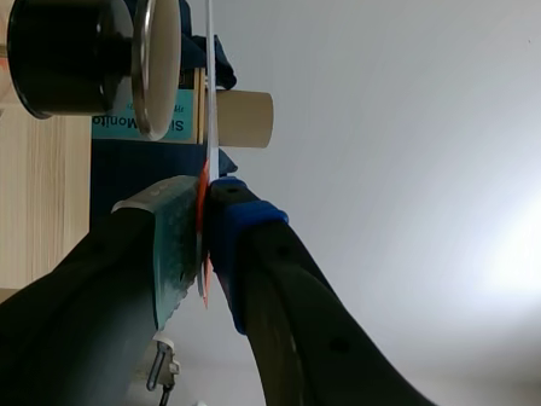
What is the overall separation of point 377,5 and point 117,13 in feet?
3.077

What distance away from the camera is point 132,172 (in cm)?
54.8

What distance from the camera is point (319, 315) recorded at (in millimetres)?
74

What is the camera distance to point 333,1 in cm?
95.2

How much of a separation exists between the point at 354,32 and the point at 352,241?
2.432ft

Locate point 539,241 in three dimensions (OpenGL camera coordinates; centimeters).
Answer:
(84.1, -11.8, -151.3)

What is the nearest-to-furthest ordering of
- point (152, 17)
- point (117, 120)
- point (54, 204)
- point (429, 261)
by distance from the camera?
point (152, 17), point (54, 204), point (117, 120), point (429, 261)

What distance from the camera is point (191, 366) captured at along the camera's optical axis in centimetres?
238.4

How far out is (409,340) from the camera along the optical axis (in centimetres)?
207.7

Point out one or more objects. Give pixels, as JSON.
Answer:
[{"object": "paddle", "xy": [209, 53]}]

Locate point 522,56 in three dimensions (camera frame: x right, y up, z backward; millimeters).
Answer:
(553, 323, -1042)

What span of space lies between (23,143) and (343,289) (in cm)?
154.6

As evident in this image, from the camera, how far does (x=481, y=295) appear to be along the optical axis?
1.775 metres

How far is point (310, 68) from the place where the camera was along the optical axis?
1.066 meters

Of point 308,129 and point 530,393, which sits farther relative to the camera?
point 530,393

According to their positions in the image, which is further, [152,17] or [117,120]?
[117,120]

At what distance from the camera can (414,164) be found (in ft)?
4.232

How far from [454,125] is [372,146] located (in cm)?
20.6
